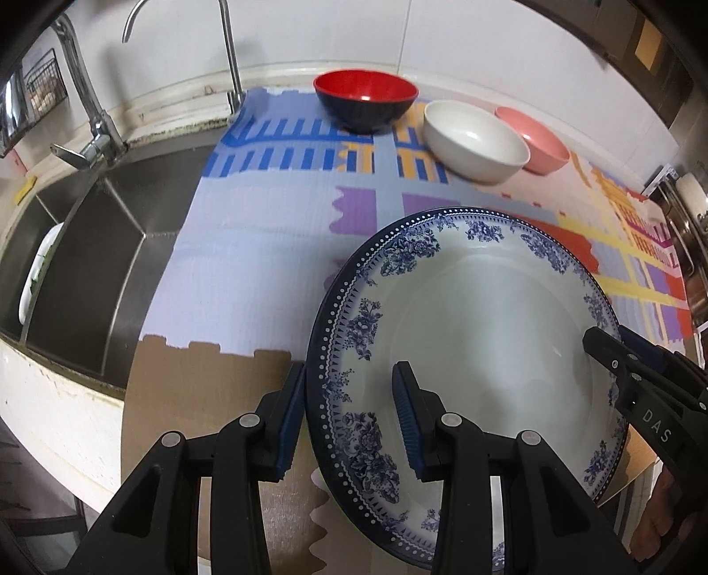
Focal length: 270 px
### What distance is the surface at (400,228) from the camera at (cm)? No need to be exact. Just the number.
15

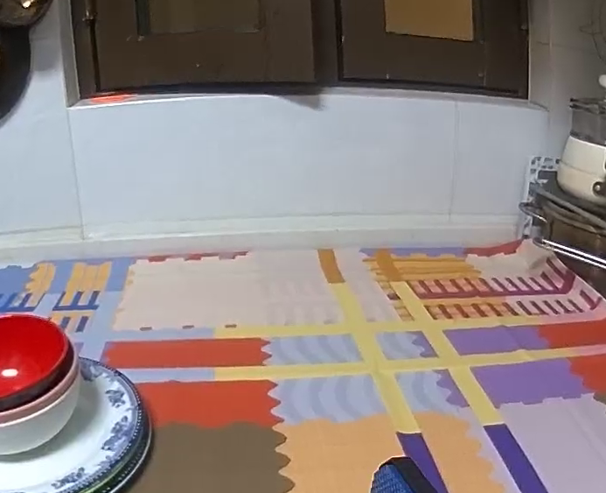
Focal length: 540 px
### What distance is the surface at (77,292) from the camera at (cm)? No need to be exact. Just the number.
69

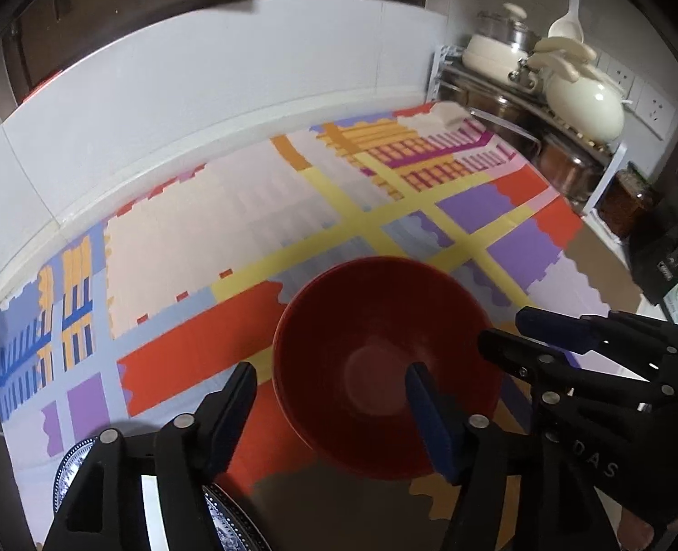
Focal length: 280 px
### What distance is the surface at (499,310) from the camera at (cm)? No need to be exact. Just the number.
24

